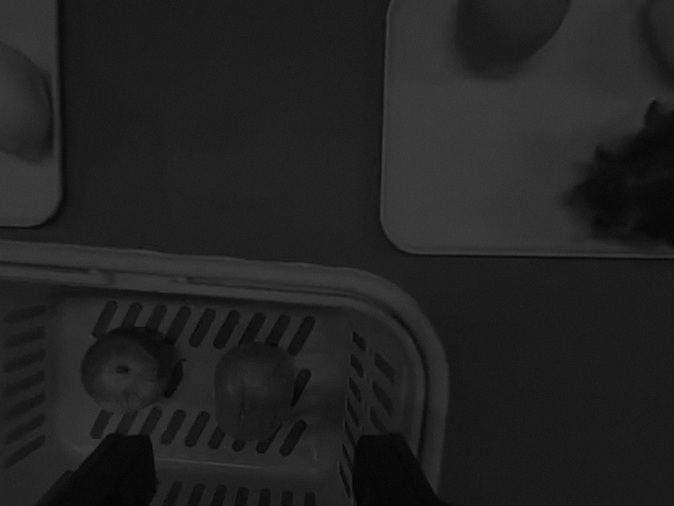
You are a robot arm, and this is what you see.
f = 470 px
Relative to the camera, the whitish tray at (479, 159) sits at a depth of 39 cm.
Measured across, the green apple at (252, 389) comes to 6 cm.
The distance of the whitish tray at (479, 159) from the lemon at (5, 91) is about 37 cm.
